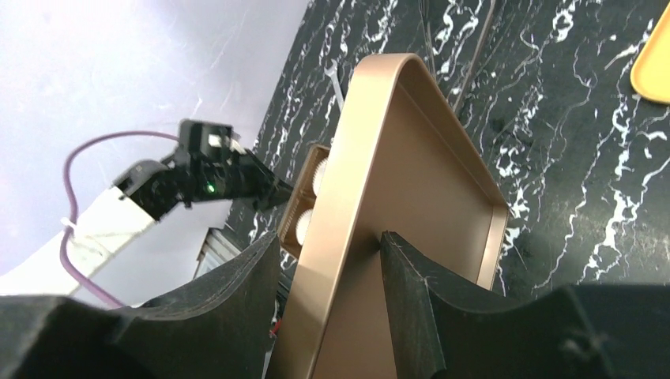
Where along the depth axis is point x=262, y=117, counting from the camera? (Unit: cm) Maybe 84.7 cm.
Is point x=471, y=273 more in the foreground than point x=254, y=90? yes
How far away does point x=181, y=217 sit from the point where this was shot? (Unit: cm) About 81.8 cm from the camera.
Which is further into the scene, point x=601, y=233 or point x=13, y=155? Point x=13, y=155 is farther.
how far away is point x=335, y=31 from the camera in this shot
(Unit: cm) Roughly 73.4 cm from the viewpoint.
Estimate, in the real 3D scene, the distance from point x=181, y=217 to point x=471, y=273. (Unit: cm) Around 72.2 cm.
